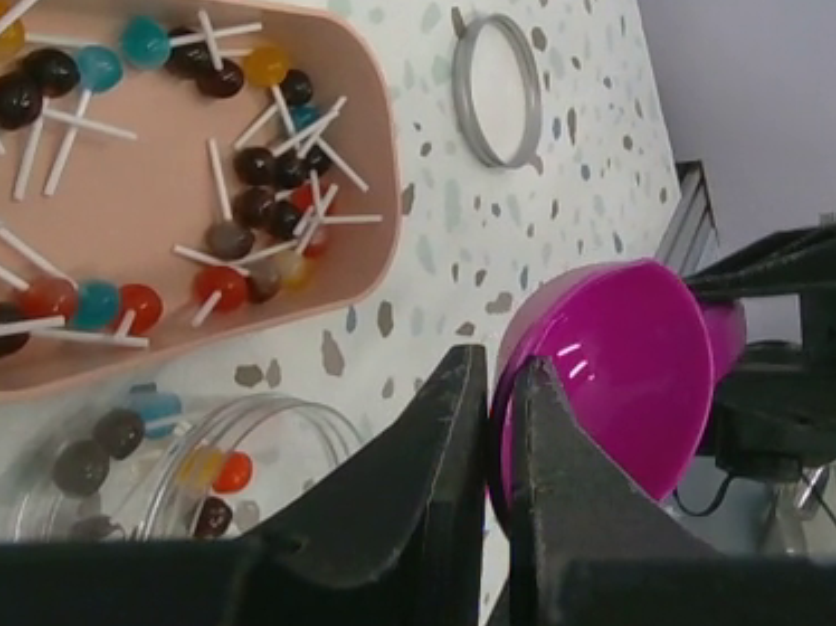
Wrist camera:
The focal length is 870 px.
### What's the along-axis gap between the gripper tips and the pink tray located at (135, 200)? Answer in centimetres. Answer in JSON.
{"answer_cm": 10.3}

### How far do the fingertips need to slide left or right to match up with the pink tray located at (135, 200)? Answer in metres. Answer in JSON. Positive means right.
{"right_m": -0.119}

